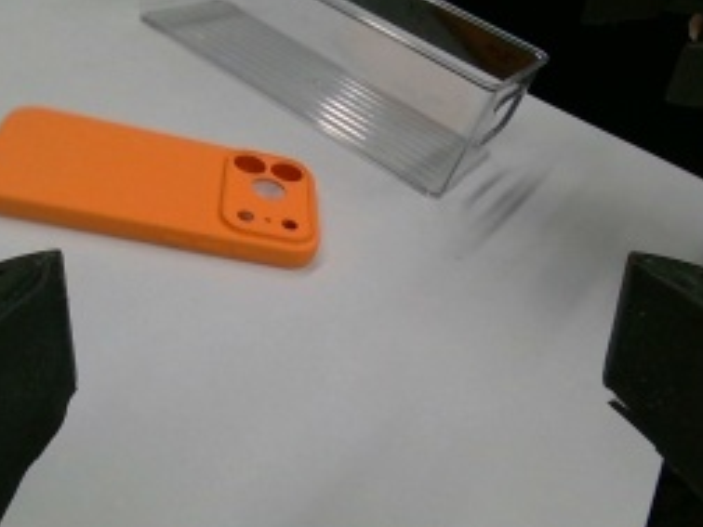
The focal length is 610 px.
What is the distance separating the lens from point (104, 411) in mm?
192

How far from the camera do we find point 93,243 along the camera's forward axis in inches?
9.68

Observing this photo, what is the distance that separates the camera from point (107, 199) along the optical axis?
25.2cm

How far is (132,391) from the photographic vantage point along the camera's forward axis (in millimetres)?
200

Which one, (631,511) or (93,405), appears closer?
(93,405)

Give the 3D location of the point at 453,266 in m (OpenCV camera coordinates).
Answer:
(0.052, 0.002, 0.319)

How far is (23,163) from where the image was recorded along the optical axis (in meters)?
0.253

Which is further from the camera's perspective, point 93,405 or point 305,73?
point 305,73

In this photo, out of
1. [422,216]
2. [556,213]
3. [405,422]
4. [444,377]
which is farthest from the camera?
[556,213]

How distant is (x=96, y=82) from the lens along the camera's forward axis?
1.122 feet

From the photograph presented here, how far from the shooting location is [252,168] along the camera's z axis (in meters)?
0.311

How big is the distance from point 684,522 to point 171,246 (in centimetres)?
23.3

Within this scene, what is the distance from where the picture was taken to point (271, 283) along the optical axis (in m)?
0.265

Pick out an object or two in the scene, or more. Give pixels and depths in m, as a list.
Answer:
- case (146, 185): 0.267 m

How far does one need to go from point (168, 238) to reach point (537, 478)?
17.6 centimetres

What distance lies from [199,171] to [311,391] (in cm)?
12.4

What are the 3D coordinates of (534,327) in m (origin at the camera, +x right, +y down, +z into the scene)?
(0.088, 0.031, 0.302)

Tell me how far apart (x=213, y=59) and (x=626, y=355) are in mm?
366
